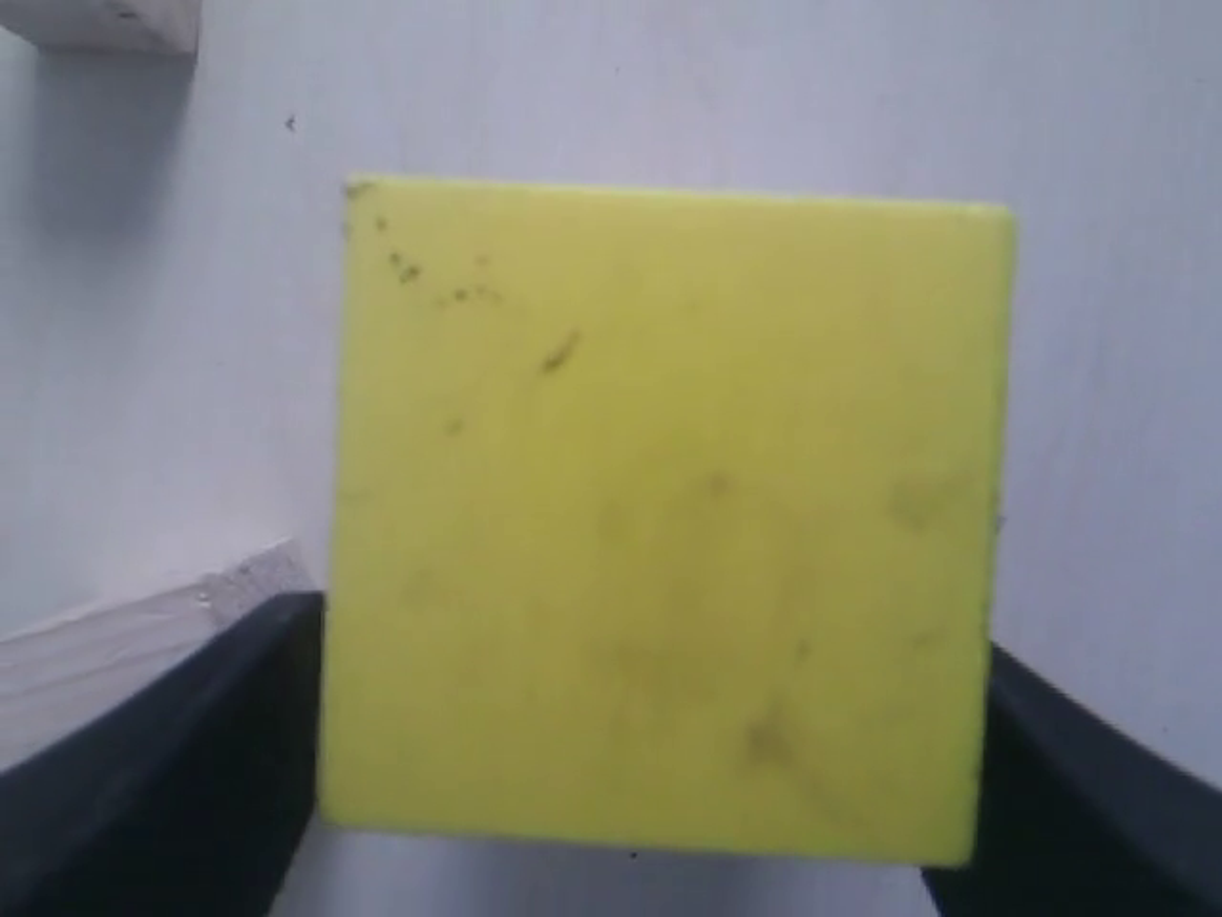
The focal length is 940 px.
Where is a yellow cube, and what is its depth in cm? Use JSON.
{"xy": [673, 440], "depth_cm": 8.4}
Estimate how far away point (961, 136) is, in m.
0.220
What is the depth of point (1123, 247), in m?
0.220
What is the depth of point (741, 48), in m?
0.221
